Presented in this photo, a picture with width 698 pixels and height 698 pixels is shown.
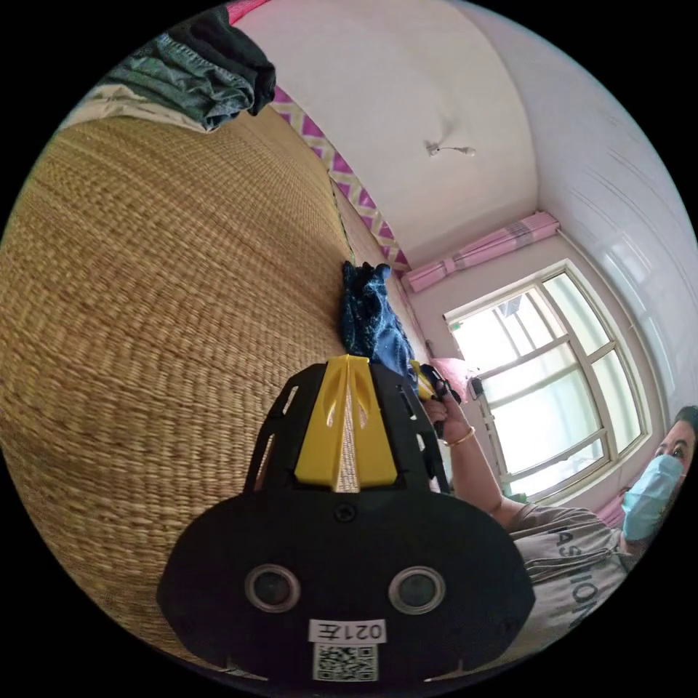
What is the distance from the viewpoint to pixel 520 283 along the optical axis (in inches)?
57.98

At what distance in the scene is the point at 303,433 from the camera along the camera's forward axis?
75 mm

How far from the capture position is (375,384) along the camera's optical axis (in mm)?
99

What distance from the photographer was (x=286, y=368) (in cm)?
19.5

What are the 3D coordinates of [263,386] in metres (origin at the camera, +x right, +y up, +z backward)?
(-0.074, -0.026, -0.163)

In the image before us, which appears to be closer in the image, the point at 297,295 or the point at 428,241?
the point at 297,295

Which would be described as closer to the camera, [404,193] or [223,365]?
[223,365]

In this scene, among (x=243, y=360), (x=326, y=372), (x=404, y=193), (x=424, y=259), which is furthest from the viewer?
(x=424, y=259)

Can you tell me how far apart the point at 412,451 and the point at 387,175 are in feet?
6.061

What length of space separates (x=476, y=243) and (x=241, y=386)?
221.8 cm

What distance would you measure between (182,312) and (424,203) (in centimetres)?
198.5

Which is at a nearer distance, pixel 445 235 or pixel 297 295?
pixel 297 295

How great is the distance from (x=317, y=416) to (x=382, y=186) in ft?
6.036

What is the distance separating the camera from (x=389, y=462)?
66mm

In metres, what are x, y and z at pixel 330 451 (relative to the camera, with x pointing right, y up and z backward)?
(-0.008, -0.035, -0.070)

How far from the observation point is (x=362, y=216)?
148.2 cm

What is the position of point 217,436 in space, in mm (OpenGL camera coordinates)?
(-86, -52, -110)

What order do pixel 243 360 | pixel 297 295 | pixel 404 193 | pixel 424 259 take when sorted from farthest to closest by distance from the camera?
pixel 424 259, pixel 404 193, pixel 297 295, pixel 243 360

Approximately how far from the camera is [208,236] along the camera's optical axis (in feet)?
0.488

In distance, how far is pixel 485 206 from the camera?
54.71 inches

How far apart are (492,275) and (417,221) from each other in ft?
2.838

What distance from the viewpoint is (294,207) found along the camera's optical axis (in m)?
0.341

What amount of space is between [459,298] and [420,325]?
45.8cm
